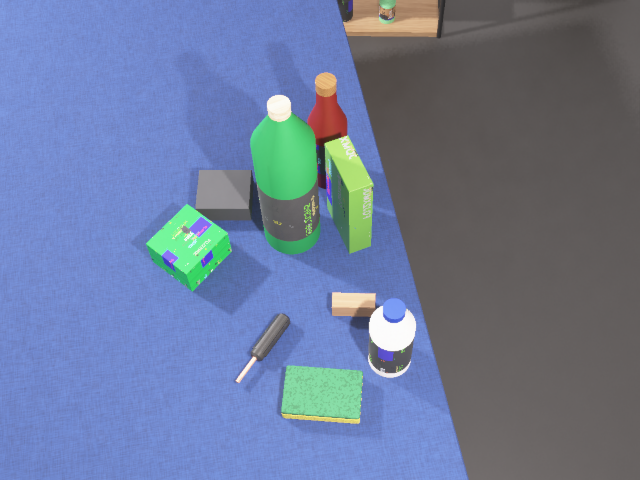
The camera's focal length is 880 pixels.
The spot at pixel x=296, y=101 lies at roughly 152 cm from the camera.
Relative to the camera, the bottle at x=391, y=338 sits at a depth of 116 cm.
The camera sees the screwdriver at x=267, y=341 at a depth of 127 cm.
The box at x=189, y=247 has a depth from the camera of 131 cm.
The range from the camera to the spot at pixel x=293, y=401 is 122 cm.
The real-world distance between the box at x=189, y=247 and the bottle at x=391, y=338 is approximately 35 cm.
